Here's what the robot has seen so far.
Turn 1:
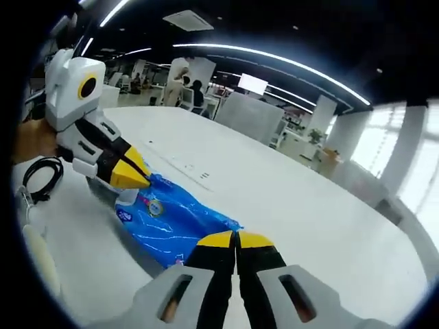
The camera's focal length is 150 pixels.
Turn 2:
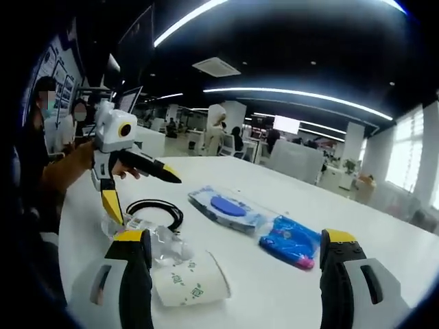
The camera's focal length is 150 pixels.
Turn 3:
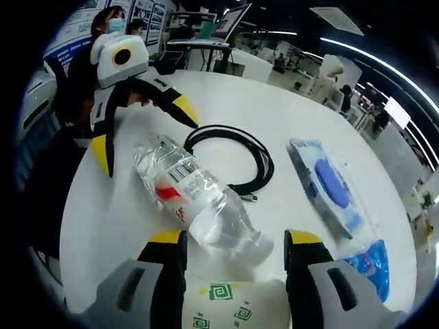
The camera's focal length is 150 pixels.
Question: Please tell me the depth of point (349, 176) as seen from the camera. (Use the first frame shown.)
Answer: 92.0 centimetres.

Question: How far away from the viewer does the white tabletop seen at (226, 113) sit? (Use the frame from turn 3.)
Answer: 31.0 centimetres.

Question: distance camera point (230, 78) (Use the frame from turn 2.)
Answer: 352.2 centimetres.

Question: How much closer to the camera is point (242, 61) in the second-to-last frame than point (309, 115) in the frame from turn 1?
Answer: 168.0 centimetres.

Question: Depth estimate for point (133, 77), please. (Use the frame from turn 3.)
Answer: 13.8 centimetres.

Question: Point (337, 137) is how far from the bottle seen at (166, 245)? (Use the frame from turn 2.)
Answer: 572.8 centimetres.

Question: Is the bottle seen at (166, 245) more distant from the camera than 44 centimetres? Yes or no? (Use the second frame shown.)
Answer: No.

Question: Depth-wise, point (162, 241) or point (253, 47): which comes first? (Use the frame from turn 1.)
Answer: Point (162, 241).

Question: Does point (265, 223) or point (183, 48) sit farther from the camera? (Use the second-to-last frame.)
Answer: Point (183, 48).

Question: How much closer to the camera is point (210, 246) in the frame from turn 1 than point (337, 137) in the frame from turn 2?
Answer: 414.6 centimetres.

